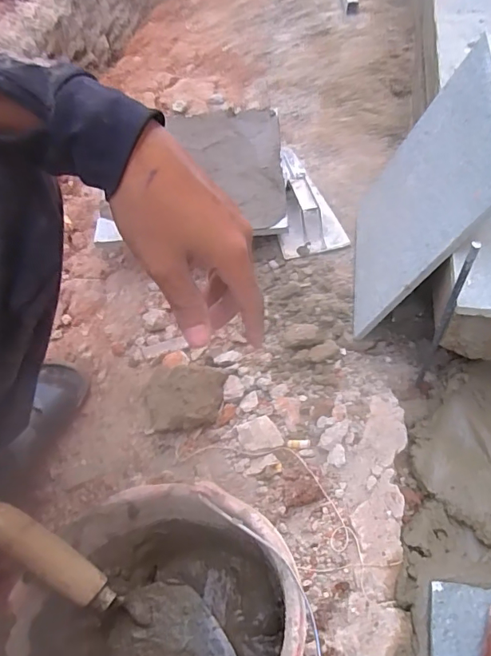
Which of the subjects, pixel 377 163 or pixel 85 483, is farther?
pixel 377 163

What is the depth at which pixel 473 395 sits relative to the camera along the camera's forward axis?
56.6 centimetres

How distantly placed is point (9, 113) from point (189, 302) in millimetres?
129

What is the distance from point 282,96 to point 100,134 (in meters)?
0.930

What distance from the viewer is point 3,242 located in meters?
0.346

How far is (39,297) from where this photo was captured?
386mm

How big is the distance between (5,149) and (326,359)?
0.453m

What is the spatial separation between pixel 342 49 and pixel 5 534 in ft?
3.819

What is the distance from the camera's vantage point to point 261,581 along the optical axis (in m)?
0.446

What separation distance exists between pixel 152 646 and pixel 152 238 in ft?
1.221

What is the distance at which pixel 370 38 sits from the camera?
3.839 feet

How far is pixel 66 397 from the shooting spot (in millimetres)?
691

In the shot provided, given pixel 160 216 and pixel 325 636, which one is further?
pixel 325 636

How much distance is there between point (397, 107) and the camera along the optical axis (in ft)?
3.320

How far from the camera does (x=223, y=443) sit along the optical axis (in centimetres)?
61.9

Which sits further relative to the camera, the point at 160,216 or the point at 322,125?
the point at 322,125

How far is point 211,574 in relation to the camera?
46.8 cm

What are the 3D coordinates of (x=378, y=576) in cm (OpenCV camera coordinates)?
(14.0, 26.3, 46.8)

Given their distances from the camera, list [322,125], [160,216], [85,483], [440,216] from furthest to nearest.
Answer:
1. [322,125]
2. [85,483]
3. [440,216]
4. [160,216]

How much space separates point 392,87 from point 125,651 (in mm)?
1098

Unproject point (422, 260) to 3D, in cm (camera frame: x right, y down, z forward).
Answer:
(20.9, -7.6, 54.7)

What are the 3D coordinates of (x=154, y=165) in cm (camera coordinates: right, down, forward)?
(-4.6, -8.5, 28.4)

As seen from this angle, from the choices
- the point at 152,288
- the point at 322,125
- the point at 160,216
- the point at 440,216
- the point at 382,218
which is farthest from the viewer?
the point at 322,125
